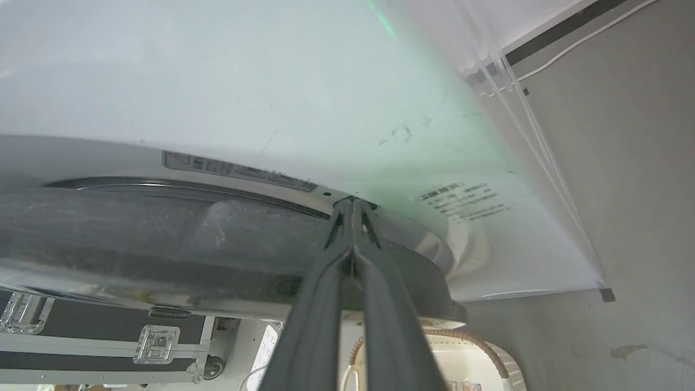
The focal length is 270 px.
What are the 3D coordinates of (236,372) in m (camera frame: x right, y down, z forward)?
(-0.450, 0.748, 1.084)

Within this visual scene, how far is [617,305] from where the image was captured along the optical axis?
1.280ft

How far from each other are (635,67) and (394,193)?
67.7cm

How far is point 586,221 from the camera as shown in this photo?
45.2cm

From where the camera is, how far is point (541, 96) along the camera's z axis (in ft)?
1.894

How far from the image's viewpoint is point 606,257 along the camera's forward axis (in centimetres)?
41.7

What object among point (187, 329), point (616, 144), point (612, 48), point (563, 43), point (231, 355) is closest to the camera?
point (616, 144)

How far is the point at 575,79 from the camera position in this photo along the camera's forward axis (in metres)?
0.537

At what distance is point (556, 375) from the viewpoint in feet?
1.351

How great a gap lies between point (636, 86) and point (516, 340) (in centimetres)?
51.5

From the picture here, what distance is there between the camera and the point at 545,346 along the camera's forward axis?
43.6cm

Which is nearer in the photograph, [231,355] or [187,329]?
[187,329]

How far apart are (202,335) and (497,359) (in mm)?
1105

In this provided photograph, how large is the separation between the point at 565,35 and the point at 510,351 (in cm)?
67.3

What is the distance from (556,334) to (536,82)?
524 millimetres

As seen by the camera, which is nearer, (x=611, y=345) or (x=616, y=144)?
(x=611, y=345)

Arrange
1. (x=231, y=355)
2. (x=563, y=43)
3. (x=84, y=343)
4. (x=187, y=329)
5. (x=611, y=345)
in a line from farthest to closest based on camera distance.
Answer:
(x=231, y=355), (x=187, y=329), (x=84, y=343), (x=563, y=43), (x=611, y=345)

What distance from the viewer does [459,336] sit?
1.324ft

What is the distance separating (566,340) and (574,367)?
0.132 ft

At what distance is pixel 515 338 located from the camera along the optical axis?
46.9cm

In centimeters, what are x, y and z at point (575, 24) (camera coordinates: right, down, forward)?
(49.8, -36.4, 54.4)

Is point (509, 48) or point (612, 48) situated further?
point (509, 48)

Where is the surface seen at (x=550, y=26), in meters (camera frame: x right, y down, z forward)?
(0.445, -0.360, 0.552)
